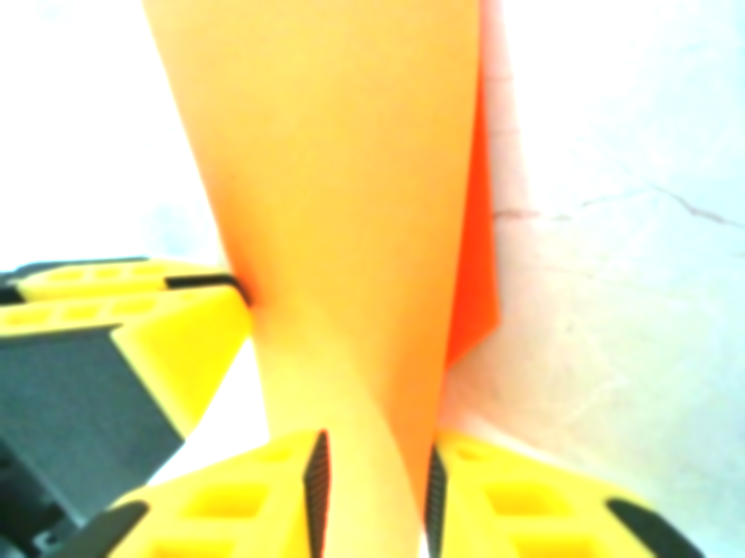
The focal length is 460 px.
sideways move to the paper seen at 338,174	Left 8 mm.
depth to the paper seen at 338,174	102 mm.
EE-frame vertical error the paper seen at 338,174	Up 49 mm.
